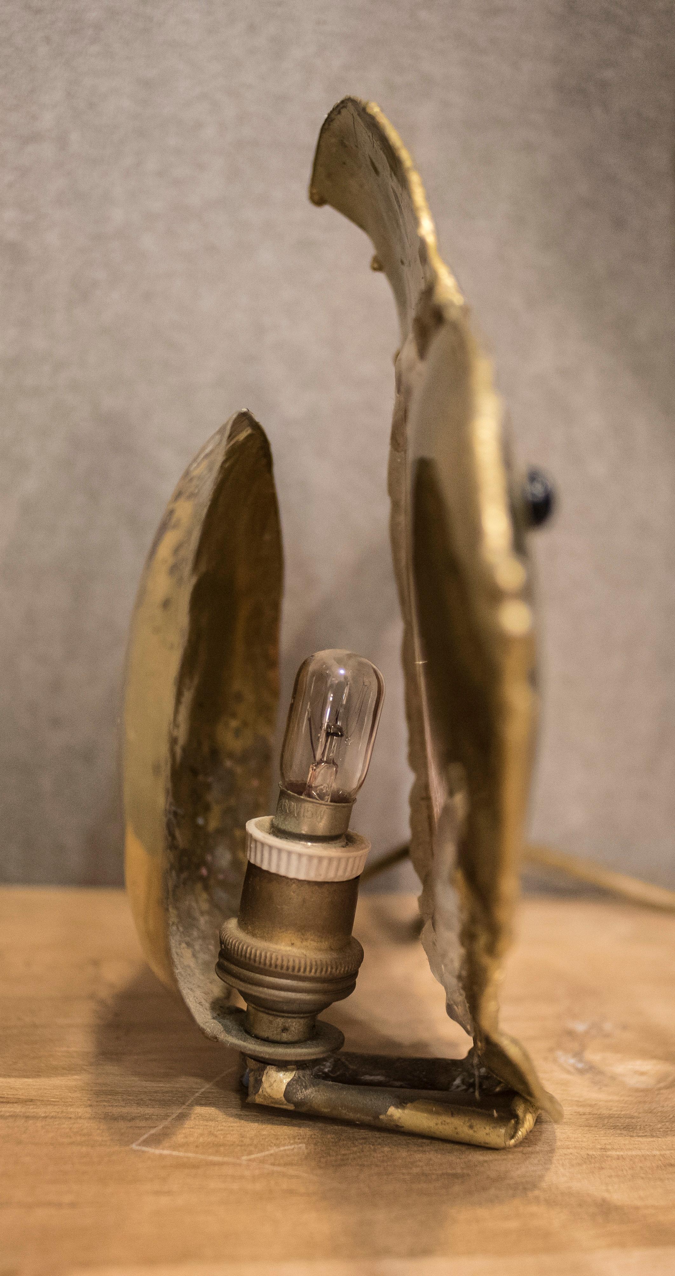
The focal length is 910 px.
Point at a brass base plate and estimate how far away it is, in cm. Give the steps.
Position in the image: (278, 1048)
Endpoints: (223, 1032), (340, 1049)
Span in pixels = √((340 − 223)² + (1049 − 1032)²) = 118 px
True span ≈ 2.5 cm
Depth = focal length × true span / span in pixels = 910 × 2.5 / 118 = 19.3 cm
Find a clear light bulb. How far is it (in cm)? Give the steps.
Position in the image: (330, 726)
Endpoints: (315, 800), (347, 651)
Span in pixels = √((347 − 315)² + (800 − 651)²) = 152 px
True span ≈ 3.7 cm
Depth = focal length × true span / span in pixels = 910 × 3.7 / 152 = 22.2 cm
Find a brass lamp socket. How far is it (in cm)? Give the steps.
Position in the image: (292, 932)
Endpoints: (275, 1041), (308, 840)
Span in pixels = √((308 − 275)² + (1041 − 840)²) = 204 px
True span ≈ 4.3 cm
Depth = focal length × true span / span in pixels = 910 × 4.3 / 204 = 19.2 cm
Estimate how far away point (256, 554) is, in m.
0.262
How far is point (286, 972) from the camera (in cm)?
18.5
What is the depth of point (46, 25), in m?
0.306
